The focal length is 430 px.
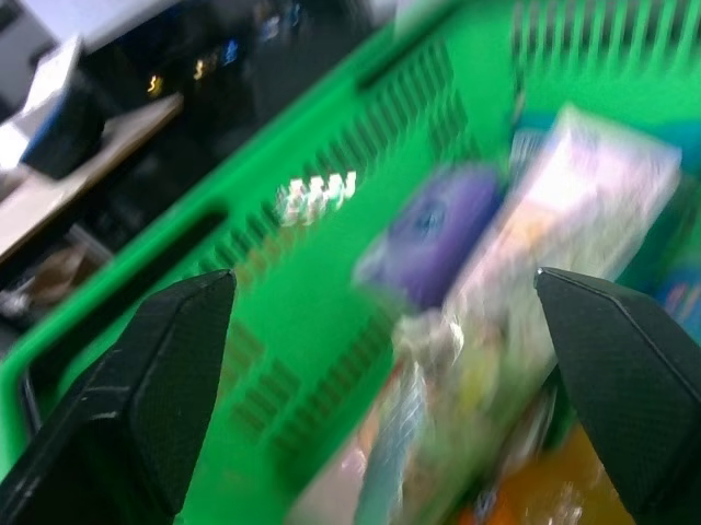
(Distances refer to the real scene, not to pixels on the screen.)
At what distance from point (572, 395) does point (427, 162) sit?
0.804ft

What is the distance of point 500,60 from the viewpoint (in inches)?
12.54

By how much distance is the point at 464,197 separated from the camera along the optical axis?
0.879 ft

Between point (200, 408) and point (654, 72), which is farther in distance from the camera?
point (654, 72)

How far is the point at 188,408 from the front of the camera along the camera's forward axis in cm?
7.4

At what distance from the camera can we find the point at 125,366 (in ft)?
0.21

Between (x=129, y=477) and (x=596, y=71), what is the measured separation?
1.091 feet

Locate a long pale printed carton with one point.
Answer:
(582, 209)

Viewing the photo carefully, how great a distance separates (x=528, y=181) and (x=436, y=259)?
0.07 m

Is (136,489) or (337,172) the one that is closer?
(136,489)

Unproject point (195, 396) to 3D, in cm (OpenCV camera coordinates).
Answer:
(-2.8, 2.4, 7.7)

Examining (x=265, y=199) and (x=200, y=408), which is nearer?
(x=200, y=408)

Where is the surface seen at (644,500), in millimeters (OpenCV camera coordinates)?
(47, 38, 68)

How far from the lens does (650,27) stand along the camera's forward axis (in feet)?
0.81

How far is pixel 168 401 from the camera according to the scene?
0.221 feet

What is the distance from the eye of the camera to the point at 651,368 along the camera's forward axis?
6.7cm

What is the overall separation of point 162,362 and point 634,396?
76mm

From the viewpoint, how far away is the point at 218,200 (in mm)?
232
